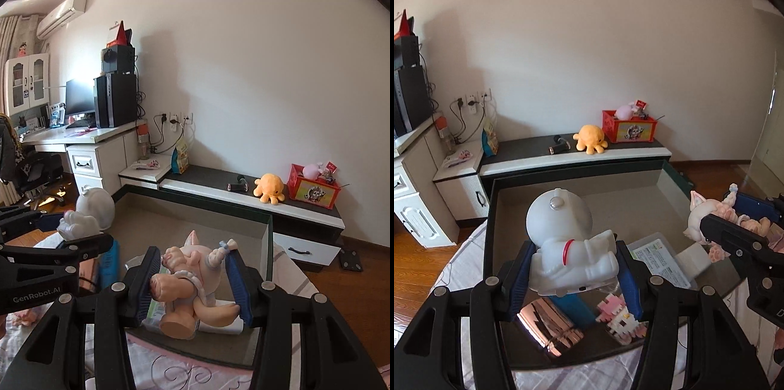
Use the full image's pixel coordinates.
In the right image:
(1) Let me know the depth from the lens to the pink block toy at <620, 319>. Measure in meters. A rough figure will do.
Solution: Approx. 0.14 meters
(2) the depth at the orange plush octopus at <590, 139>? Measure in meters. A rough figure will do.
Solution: Approx. 1.01 meters
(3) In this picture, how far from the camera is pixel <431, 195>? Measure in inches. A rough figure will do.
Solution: Approx. 29 inches
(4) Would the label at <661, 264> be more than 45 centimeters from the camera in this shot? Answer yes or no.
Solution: No
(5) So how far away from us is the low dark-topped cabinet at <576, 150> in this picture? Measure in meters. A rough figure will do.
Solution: Approx. 1.06 meters
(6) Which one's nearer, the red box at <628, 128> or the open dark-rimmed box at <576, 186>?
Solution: The open dark-rimmed box
